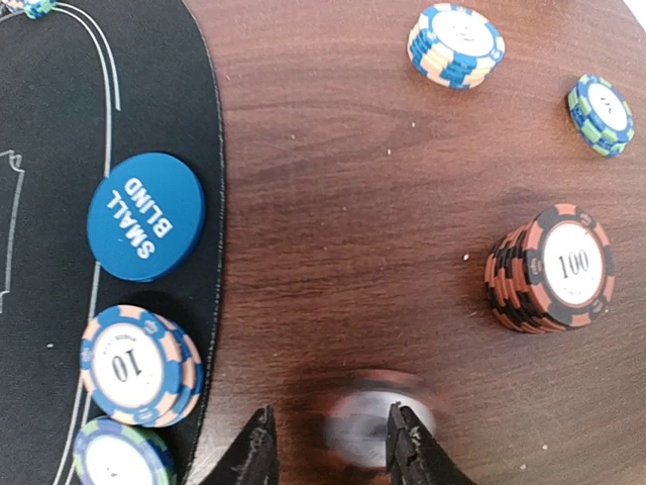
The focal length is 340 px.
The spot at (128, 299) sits 10.7 centimeters from the camera.
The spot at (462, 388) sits 10.6 centimeters from the camera.
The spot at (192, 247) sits 11.0 centimeters from the camera.
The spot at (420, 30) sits 12.2 centimeters from the camera.
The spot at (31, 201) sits 11.4 centimeters from the camera.
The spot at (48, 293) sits 10.5 centimeters from the camera.
